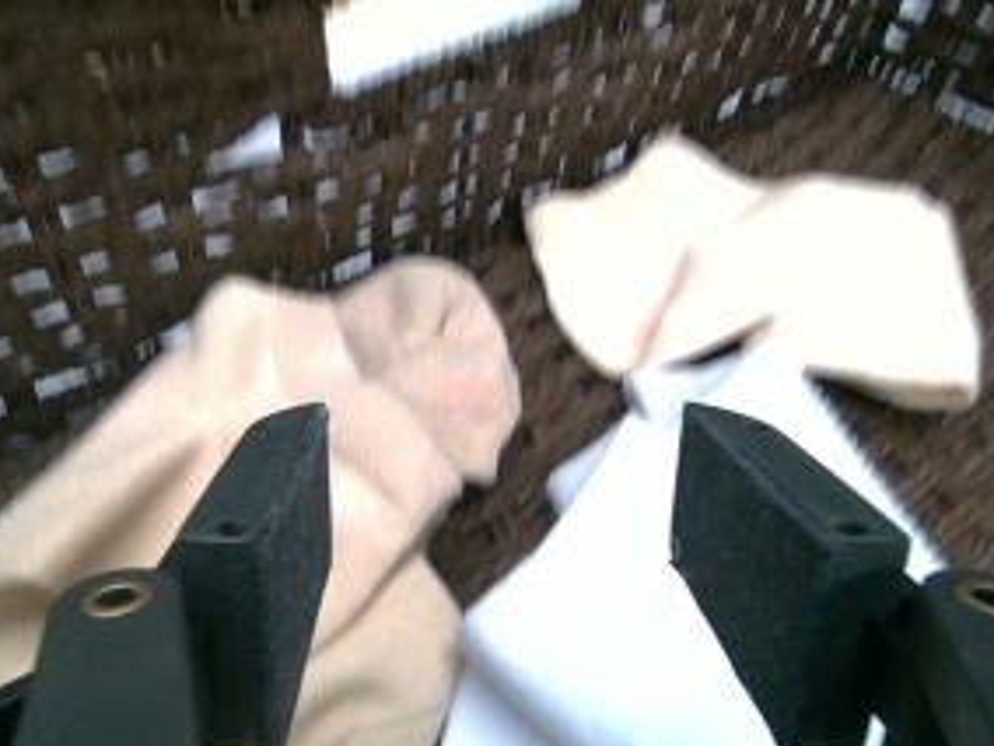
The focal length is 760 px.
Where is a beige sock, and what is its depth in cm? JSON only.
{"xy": [694, 260], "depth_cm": 21.5}
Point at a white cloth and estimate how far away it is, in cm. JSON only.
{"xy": [607, 733], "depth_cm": 12.4}
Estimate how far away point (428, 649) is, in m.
0.141
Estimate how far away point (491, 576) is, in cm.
17.4
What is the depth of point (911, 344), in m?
0.191
